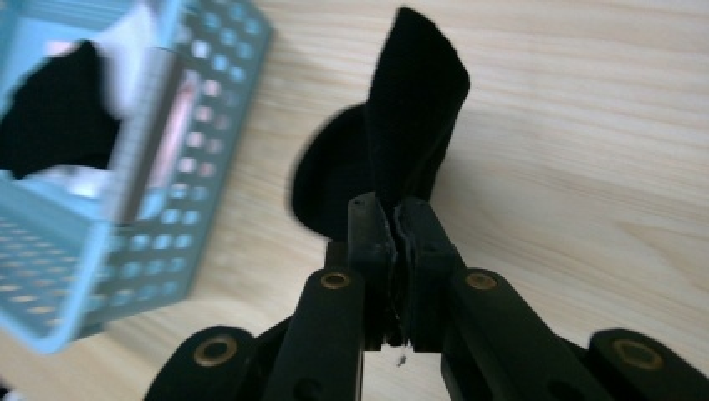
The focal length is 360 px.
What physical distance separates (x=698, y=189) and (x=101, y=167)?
333 mm

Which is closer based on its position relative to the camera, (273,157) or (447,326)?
(447,326)

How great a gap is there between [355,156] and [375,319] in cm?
13.7

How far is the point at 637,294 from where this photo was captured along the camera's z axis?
161mm

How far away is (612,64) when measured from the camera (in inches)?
6.79

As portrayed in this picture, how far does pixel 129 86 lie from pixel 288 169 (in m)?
0.12

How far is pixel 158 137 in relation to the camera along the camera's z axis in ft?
0.53

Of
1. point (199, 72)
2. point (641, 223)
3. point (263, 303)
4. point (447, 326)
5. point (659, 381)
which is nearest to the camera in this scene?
point (659, 381)

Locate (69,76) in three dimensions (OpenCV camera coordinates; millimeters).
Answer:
(-192, -84, 243)

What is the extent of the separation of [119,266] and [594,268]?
0.749ft

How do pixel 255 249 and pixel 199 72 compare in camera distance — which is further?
pixel 255 249

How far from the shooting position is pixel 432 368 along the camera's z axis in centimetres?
18.6

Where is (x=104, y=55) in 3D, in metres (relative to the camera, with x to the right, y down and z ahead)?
(-0.174, -0.101, 0.252)

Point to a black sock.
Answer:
(402, 142)

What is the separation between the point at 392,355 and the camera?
0.19 m

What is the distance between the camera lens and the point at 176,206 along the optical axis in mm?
203

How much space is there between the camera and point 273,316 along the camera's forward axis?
219mm

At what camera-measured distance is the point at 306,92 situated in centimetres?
22.6
